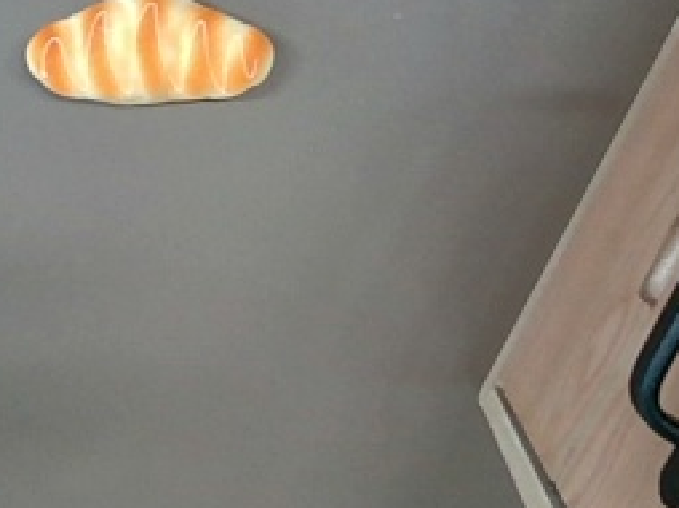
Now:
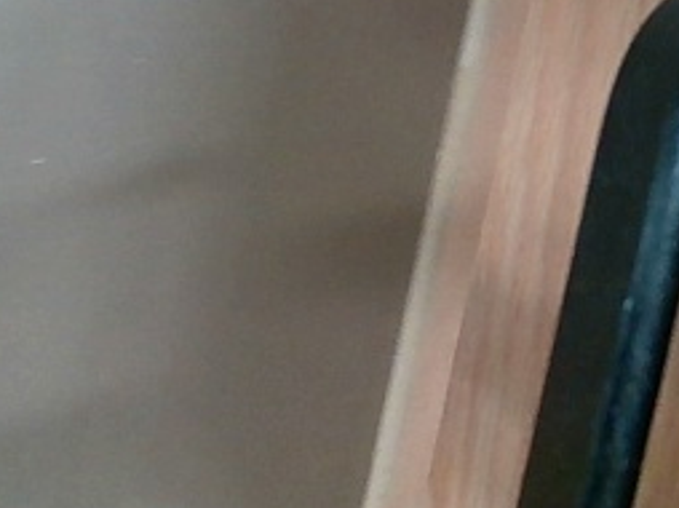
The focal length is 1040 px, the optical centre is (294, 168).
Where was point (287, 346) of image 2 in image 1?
[511, 172]
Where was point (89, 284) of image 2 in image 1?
[405, 96]
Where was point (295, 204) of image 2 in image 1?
[540, 86]
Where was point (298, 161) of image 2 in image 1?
[549, 60]
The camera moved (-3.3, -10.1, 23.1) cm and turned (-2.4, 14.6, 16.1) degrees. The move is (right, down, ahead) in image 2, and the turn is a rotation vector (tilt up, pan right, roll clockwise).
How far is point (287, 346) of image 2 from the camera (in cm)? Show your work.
In image 1: (511, 172)
Lens distortion: small
Corrected for the turn = (511, 172) rotated by (2.4, -14.6, -16.1) degrees = (233, 107)
Shift in y = 107 - 346 = -239 px
Pixels from centre = 107 - 168 = -61 px
Depth = (focal length · move down - pixels from centre · move ahead) / shift = (1040 · (-10.1) - (-61) · 23.1) / (-239) = (-10504 - (-1409.1)) / (-239) = -9094.9 / (-239) = 38.1 cm
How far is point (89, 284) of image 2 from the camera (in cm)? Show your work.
In image 1: (405, 96)
Lens distortion: small
Corrected for the turn = (405, 96) rotated by (2.4, -14.6, -16.1) degrees = (111, 61)
Shift in y = 61 - 284 = -223 px
Pixels from centre = 61 - 168 = -107 px
Depth = (focal length · move down - pixels from centre · move ahead) / shift = (1040 · (-10.1) - (-107) · 23.1) / (-223) = (-10504 - (-2471.7)) / (-223) = -8032.3 / (-223) = 36.0 cm
